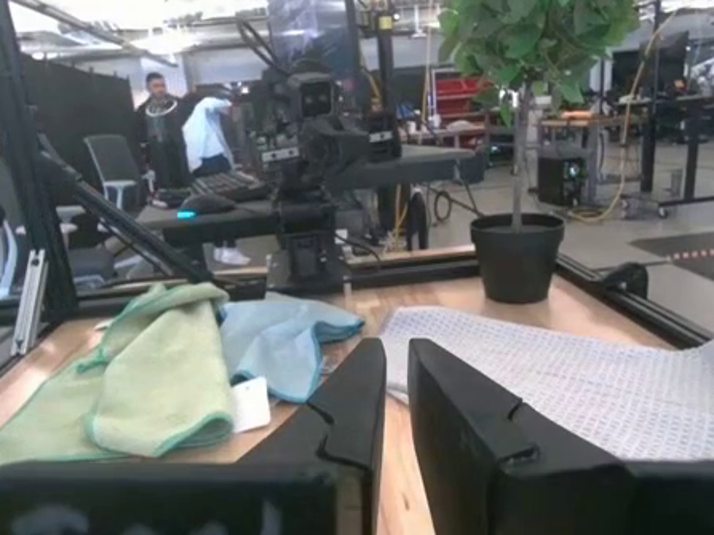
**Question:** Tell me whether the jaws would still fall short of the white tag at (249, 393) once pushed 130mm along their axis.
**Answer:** Yes.

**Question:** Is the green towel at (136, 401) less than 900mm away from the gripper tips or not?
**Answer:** Yes.

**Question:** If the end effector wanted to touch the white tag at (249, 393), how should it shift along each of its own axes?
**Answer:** 98mm left / 214mm down / 302mm forward.

